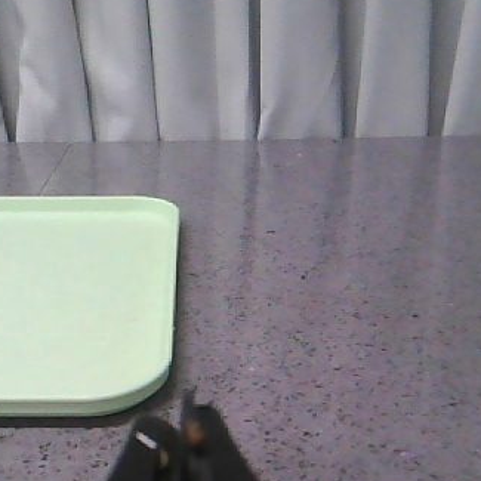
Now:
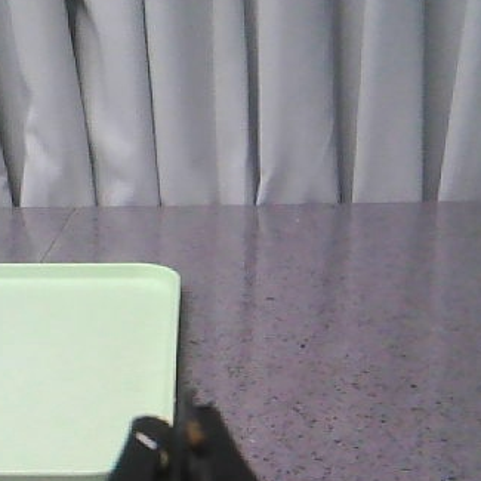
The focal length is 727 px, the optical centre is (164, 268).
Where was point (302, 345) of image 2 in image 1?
[303, 276]
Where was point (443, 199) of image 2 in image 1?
[448, 133]
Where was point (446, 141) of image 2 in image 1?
[452, 73]
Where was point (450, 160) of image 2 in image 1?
[456, 94]
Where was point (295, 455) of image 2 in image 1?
[294, 382]
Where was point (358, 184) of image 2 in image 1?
[362, 118]
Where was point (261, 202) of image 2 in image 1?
[262, 136]
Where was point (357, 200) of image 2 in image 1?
[360, 135]
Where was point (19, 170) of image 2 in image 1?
[14, 103]
